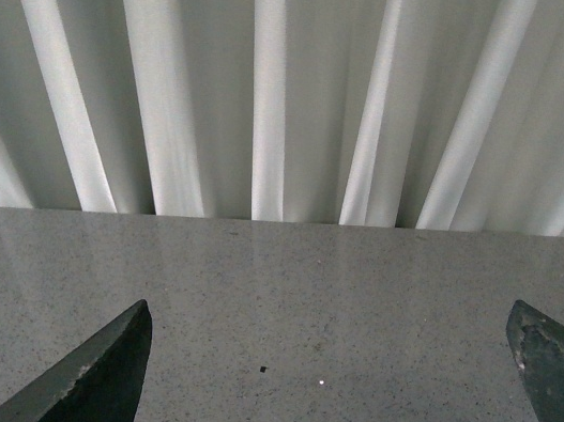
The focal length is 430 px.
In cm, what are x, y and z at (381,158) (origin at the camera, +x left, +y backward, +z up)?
(-13.4, -57.5, 7.0)

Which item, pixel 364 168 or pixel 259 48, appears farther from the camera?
pixel 364 168

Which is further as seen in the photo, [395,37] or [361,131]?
[361,131]

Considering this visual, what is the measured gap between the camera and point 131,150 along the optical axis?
0.630 meters

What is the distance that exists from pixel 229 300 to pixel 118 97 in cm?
31.7

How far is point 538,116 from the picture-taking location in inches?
22.11

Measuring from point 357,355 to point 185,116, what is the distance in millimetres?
362

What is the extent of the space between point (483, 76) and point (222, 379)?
0.446m

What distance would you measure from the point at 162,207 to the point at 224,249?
14.0 centimetres

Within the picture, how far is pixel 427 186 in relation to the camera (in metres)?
0.618

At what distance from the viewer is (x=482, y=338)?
1.470 feet

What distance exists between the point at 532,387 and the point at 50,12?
22.75 inches

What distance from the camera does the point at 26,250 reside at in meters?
0.578

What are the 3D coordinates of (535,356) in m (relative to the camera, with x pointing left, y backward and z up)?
(-0.053, -0.087, -0.030)

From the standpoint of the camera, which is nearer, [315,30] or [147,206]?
[315,30]

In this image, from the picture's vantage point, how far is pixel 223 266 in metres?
0.555

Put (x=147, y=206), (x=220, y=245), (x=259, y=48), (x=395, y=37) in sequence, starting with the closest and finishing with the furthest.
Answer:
(x=395, y=37), (x=259, y=48), (x=220, y=245), (x=147, y=206)

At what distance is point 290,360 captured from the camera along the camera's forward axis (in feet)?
1.374

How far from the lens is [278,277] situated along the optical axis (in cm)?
53.6

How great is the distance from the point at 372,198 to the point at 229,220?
0.218 m

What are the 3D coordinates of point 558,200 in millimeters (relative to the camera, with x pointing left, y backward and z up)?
(-400, -611, 15)

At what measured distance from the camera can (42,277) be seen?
53.0cm

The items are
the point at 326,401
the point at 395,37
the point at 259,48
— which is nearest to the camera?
the point at 326,401
